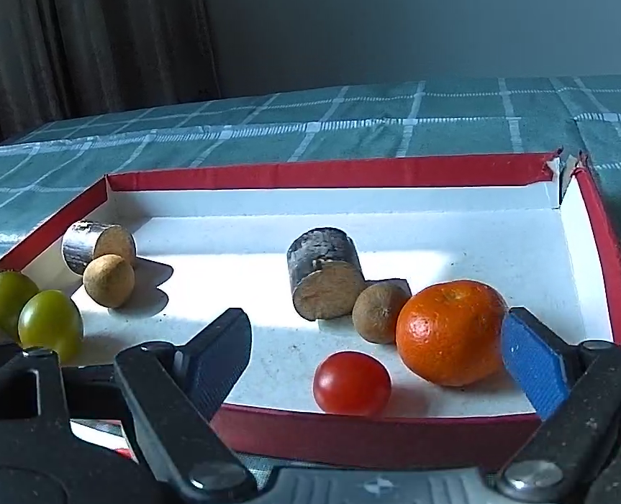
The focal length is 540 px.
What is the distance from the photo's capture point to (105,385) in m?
0.092

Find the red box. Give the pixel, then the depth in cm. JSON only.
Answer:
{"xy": [614, 257], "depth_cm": 19.7}

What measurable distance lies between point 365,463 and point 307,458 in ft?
0.068

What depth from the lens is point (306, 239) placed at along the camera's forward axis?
0.819 feet

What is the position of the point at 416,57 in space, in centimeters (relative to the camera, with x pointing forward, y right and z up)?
(109.7, 22.6, 42.0)

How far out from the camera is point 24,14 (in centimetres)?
85.2

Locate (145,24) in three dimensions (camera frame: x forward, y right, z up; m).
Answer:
(1.172, -0.411, 0.533)

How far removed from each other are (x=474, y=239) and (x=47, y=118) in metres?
0.941

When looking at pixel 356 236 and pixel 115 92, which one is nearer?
pixel 356 236

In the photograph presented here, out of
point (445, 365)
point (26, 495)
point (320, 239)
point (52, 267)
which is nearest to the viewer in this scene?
point (26, 495)

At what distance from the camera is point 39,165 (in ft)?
1.789

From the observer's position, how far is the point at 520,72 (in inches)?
39.25

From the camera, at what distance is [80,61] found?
3.283 feet

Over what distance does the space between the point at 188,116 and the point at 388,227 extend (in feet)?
1.307

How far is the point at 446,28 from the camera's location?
1.030 meters

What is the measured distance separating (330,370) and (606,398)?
12.9cm

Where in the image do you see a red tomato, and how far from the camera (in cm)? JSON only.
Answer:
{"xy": [352, 382], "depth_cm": 18.8}

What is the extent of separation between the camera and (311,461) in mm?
179

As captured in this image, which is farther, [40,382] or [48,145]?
[48,145]
